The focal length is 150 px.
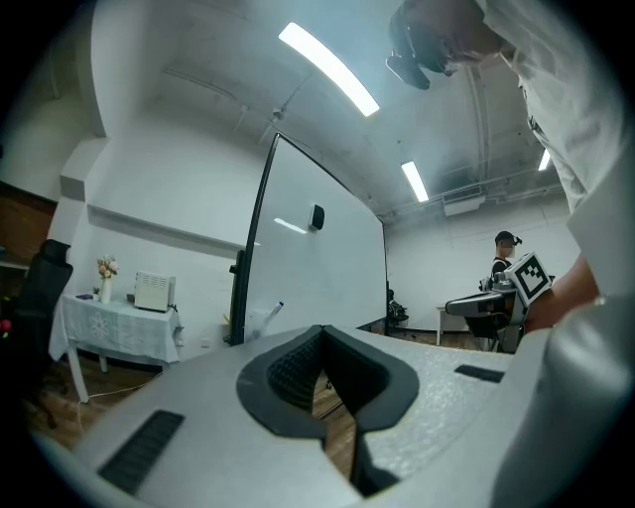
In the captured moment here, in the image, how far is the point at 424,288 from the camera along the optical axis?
3.415m

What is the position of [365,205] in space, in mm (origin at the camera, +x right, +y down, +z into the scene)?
(383, -389, 1175)

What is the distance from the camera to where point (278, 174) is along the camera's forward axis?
56.7 cm

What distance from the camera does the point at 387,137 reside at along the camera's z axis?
2025 millimetres

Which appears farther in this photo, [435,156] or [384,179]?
[384,179]

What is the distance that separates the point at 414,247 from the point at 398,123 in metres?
3.176

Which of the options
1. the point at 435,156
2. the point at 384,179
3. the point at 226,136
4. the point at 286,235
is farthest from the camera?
the point at 384,179

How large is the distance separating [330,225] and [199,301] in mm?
1548

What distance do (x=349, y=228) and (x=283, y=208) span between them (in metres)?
0.501

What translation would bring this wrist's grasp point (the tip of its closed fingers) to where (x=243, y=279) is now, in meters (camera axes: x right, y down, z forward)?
(-0.231, 0.024, 0.304)

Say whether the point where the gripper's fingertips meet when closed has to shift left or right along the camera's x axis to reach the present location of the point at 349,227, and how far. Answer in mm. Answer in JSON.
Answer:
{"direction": "right", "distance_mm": 189}

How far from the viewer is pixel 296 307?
55.1 centimetres

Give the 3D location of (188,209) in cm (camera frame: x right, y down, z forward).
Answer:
(-138.7, -45.9, 126.2)

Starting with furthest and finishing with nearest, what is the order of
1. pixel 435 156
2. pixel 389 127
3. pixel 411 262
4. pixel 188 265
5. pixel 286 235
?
pixel 411 262, pixel 435 156, pixel 389 127, pixel 188 265, pixel 286 235

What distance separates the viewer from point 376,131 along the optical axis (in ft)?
6.372

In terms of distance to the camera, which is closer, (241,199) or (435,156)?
(241,199)

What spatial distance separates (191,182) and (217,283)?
118.1 centimetres

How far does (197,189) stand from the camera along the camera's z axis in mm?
1340

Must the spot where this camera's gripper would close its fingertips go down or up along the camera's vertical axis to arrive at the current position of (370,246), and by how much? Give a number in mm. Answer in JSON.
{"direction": "up", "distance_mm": 103}

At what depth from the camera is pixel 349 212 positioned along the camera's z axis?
97.0cm

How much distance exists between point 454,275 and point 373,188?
2.935 m

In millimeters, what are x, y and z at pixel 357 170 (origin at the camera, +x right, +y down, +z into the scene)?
(786, -1690, 2778)

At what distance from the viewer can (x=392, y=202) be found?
373.0 centimetres

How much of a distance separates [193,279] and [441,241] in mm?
4990

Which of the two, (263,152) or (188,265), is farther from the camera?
(263,152)

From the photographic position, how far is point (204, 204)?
4.569 feet

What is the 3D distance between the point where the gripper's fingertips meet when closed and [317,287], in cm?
55.5
